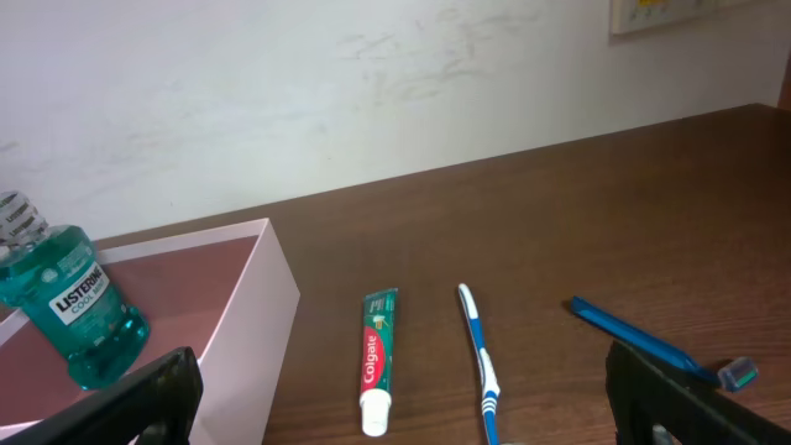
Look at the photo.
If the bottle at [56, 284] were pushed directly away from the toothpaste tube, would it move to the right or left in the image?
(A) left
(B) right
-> (A)
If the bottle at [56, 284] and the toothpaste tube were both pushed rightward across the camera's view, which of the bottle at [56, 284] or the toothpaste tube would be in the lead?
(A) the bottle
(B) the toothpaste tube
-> (B)
